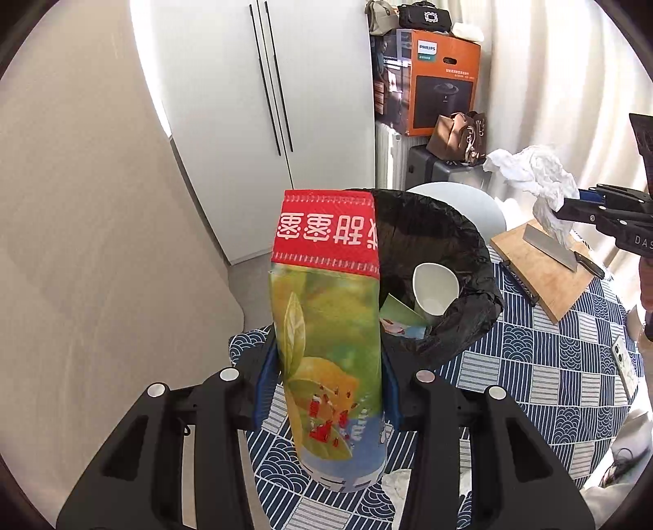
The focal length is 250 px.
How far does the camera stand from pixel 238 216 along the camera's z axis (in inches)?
51.71

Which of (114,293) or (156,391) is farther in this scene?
(114,293)

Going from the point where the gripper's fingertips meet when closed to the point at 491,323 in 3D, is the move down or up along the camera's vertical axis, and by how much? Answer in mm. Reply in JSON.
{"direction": "down", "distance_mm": 23}

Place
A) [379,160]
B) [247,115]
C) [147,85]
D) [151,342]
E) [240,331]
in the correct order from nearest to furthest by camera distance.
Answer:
[151,342], [147,85], [247,115], [240,331], [379,160]

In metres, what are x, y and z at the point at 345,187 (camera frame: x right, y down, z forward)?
(0.112, -0.450, 1.420)

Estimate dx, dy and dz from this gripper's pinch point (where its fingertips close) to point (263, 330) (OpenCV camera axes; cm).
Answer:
(-10.8, 7.8, 28.8)

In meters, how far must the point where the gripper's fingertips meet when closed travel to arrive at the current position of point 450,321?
0.13

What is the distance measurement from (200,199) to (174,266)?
0.60 meters

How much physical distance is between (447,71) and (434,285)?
1.06m

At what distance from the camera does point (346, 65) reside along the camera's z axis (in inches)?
35.66

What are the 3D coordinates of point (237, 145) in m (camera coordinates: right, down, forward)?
(-0.417, -0.560, 1.038)

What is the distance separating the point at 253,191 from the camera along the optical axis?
4.063 feet

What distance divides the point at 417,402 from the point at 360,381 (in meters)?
0.02

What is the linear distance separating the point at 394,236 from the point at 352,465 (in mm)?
354

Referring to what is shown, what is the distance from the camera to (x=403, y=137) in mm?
1075

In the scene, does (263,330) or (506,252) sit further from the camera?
(506,252)

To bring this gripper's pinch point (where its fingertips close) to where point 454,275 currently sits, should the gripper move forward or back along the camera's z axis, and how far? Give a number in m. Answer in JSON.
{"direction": "forward", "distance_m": 0.184}

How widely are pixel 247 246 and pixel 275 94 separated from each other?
0.89 metres

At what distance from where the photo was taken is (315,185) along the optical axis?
134.6cm

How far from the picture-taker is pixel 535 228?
1.600 ft

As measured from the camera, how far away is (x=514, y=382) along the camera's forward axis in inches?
11.65

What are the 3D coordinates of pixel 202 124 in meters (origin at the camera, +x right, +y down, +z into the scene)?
(-0.553, -0.627, 0.898)

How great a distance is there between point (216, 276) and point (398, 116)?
1154 millimetres

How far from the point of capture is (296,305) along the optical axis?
88 mm

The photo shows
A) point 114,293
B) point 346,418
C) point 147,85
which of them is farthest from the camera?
point 147,85

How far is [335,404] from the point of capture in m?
0.09

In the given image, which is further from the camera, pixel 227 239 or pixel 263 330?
pixel 227 239
